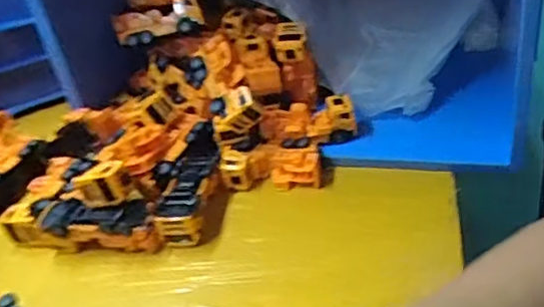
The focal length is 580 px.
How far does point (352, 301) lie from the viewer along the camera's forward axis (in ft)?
1.656

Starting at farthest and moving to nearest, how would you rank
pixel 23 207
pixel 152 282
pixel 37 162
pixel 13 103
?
pixel 13 103, pixel 37 162, pixel 23 207, pixel 152 282

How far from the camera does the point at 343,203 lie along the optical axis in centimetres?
60.7

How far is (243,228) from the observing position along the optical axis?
1.967 feet

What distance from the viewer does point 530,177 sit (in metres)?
0.879

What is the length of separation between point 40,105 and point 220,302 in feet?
1.510

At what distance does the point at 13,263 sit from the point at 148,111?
19.0 cm

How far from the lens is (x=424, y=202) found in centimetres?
59.5

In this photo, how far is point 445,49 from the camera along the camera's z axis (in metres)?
0.679

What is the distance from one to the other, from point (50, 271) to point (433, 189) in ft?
1.244

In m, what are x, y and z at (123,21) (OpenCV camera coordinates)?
(-0.170, -0.157, 0.737)

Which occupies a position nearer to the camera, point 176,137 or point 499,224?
point 176,137

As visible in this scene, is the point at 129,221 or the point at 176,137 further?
the point at 176,137

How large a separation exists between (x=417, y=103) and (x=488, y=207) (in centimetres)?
30.3

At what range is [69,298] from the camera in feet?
1.881

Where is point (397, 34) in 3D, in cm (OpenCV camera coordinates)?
(15.5, -14.8, 70.4)

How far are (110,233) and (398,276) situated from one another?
269 mm

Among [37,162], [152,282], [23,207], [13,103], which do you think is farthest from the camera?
[13,103]

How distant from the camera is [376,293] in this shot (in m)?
0.514

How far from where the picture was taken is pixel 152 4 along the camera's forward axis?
0.760 meters

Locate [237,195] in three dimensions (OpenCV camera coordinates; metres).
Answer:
(-0.032, 0.044, 0.641)

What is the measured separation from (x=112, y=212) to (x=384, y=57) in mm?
344
